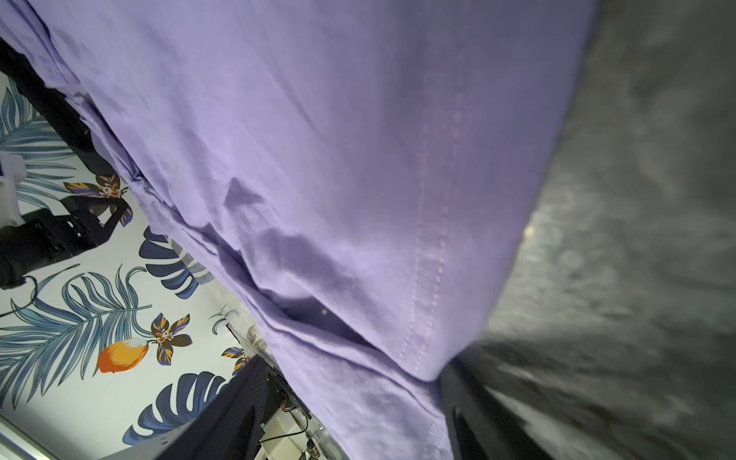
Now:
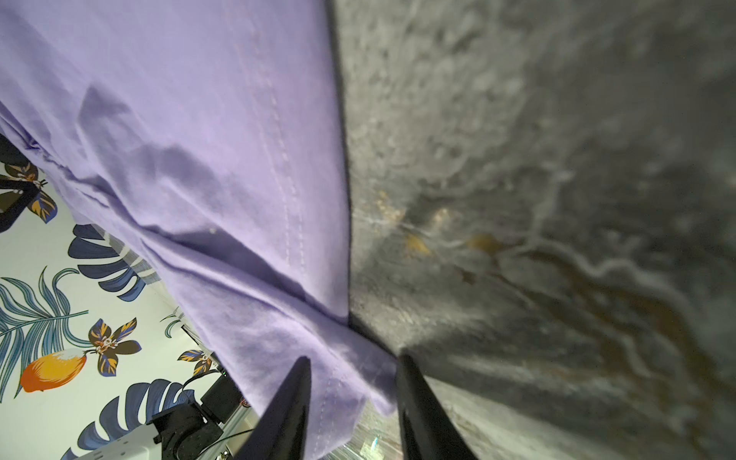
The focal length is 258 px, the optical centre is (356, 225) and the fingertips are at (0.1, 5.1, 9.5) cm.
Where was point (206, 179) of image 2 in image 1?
[326, 276]
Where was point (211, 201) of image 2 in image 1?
[328, 296]
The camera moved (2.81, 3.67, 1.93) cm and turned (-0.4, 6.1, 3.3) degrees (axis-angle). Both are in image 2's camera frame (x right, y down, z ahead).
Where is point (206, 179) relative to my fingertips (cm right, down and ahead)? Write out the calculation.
Same point in image 1: (326, 276)
Lens distortion: small
Without the rotation = (326, 276) rotated by (0.4, -6.1, -3.3) degrees = (301, 277)
Shift in y = 277 - 179 = 98 px
Pixels from centre = 277 - 225 = 52 px
Depth = (focal length * move down - pixels from centre * move ahead) / shift = (258 * 3.67 - 52 * 1.93) / 98 = (946.86 - 100.36) / 98 = 846.5 / 98 = 8.6 cm
Right of the camera = (x - centre x) * depth / focal length = (206 - 356) * 8.6 / 258 = -5.0 cm
Down from the camera = (y - centre y) * depth / focal length = (179 - 225) * 8.6 / 258 = -1.5 cm
From the fingertips = (right, down, depth) - fingertips = (-5.0, -1.5, 8.6) - (0.1, 5.1, 9.5) = (-5.1, -6.6, -0.9) cm
Between the fingers? no
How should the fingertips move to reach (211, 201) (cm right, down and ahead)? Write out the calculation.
Same point in image 1: (328, 296)
Lens distortion: small
Without the rotation = (328, 296) rotated by (0.4, -6.1, -3.3) degrees = (304, 298)
Shift in y = 298 - 201 = 97 px
Pixels from centre = 298 - 225 = 73 px
Depth = (focal length * move down - pixels from centre * move ahead) / shift = (258 * 3.67 - 73 * 1.93) / 97 = (946.86 - 140.89) / 97 = 805.97 / 97 = 8.3 cm
Right of the camera = (x - centre x) * depth / focal length = (211 - 356) * 8.3 / 258 = -4.7 cm
Down from the camera = (y - centre y) * depth / focal length = (201 - 225) * 8.3 / 258 = -0.8 cm
From the fingertips = (right, down, depth) - fingertips = (-4.7, -0.8, 8.3) - (0.1, 5.1, 9.5) = (-4.8, -5.9, -1.2) cm
Between the fingers? no
